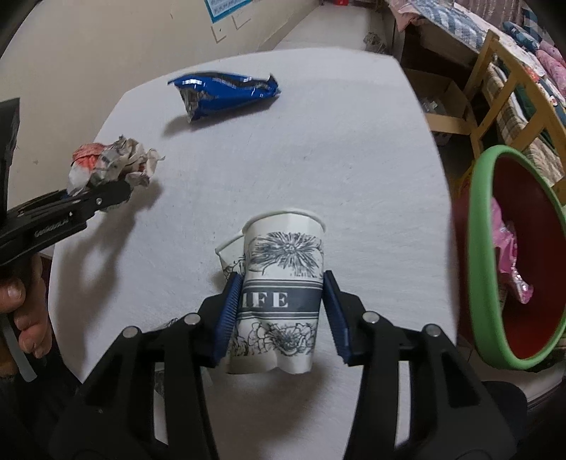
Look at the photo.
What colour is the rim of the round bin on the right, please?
It is green.

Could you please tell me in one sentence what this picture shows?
It shows a white table with a patterned mug near the open jaws of a black gripper, while another gripper on the left holds a crumpled wrapper.

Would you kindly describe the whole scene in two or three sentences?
A white table holds a mug with a black floral pattern and a shiny blue wrapper, with black gripper jaws in the foreground. On the left, a hand is visible near a second black gripper that holds a crumpled wrapper. To the right are a bin with something pink inside and a wooden chair.

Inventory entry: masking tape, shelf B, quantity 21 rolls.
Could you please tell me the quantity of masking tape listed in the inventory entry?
The entry lists 21 rolls of masking tape.

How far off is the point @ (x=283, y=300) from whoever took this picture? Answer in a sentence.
The estimated depth of the point @ (x=283, y=300) from the camera is 9.3 cm.

